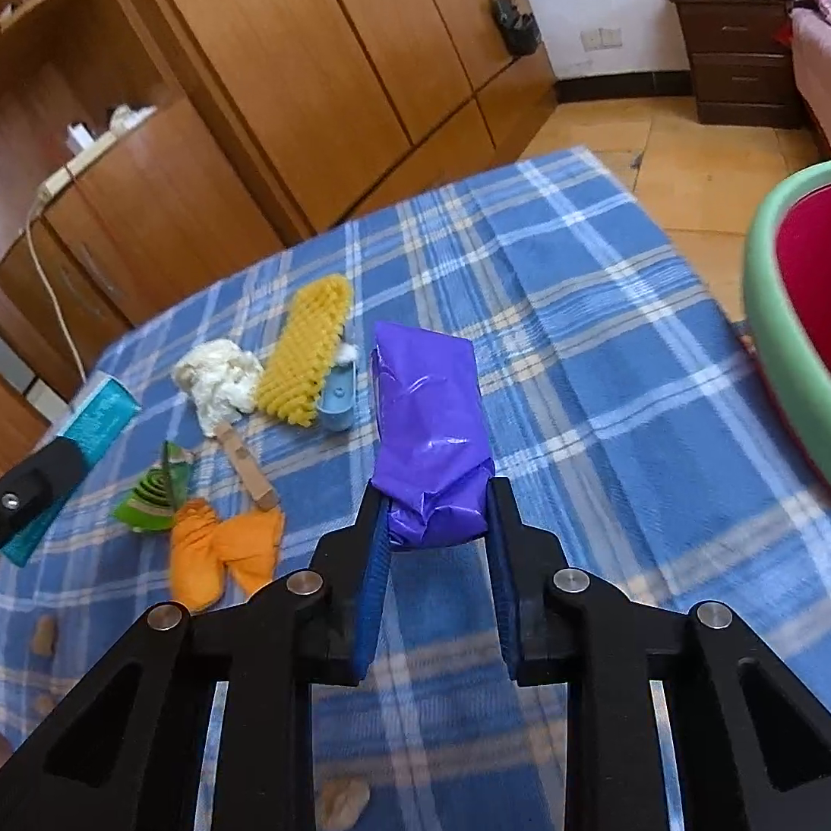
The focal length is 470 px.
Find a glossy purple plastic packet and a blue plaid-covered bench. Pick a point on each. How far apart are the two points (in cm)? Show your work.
Glossy purple plastic packet: pixel (428, 430), depth ~ 12.5 cm
Blue plaid-covered bench: pixel (605, 323), depth ~ 20.8 cm
Gap in the image plane ~ 8.8 cm
Depth gap = 20.8 - 12.5 = 8.3 cm
Total distance = sqrt(gap in the image plane**2 + depth gap**2) = sqrt(8.8**2 + 8.3**2) = 12.1 cm
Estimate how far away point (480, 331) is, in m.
0.238
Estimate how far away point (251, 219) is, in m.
0.834
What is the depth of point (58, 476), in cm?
11.9
